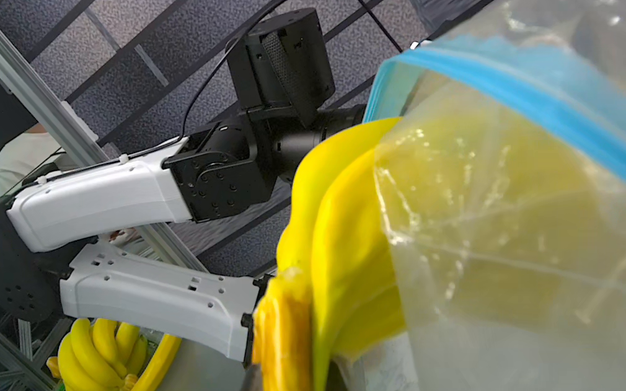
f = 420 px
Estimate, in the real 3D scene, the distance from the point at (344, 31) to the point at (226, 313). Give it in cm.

Estimated: 41.1 centimeters.

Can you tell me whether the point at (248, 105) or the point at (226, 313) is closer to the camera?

The point at (248, 105), it seems.

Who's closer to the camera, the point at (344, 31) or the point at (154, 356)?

That would be the point at (344, 31).

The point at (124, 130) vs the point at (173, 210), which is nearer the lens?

It looks like the point at (173, 210) is nearer.

